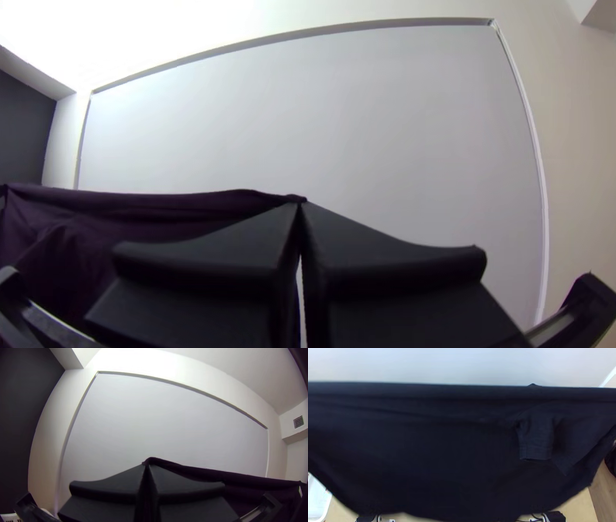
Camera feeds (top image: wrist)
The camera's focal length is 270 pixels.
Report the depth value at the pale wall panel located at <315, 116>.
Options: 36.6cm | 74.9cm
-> 74.9cm
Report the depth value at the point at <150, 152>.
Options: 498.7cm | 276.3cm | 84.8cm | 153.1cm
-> 84.8cm
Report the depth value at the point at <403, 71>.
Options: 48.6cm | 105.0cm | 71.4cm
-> 71.4cm
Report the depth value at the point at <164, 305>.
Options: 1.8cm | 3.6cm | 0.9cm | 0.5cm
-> 3.6cm
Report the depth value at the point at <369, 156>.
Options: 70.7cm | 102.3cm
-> 70.7cm
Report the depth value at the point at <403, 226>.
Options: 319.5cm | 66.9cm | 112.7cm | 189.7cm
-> 66.9cm
